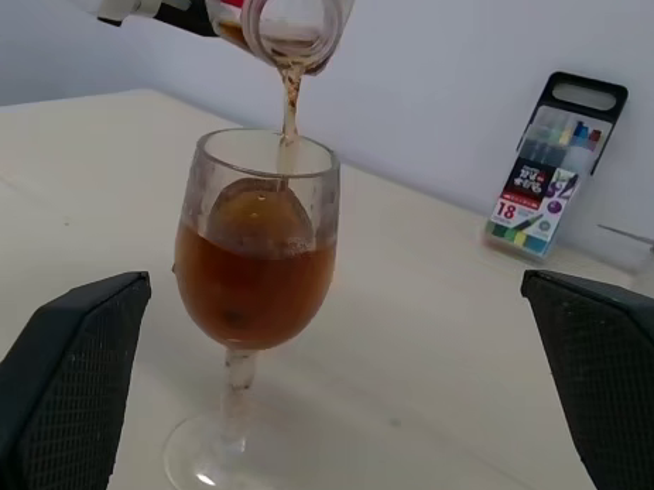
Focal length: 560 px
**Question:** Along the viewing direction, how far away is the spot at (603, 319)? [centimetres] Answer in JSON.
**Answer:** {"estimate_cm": 8.3}

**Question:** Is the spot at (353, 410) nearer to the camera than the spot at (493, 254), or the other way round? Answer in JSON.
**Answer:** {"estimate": "spot at (353, 410)"}

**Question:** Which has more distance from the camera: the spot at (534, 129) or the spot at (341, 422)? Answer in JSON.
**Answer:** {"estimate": "spot at (534, 129)"}

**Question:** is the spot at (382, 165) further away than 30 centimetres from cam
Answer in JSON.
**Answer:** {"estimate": true}

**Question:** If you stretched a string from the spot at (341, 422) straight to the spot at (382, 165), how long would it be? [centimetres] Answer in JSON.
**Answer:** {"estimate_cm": 44.8}

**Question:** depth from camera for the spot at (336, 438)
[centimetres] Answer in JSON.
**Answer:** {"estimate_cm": 31.8}

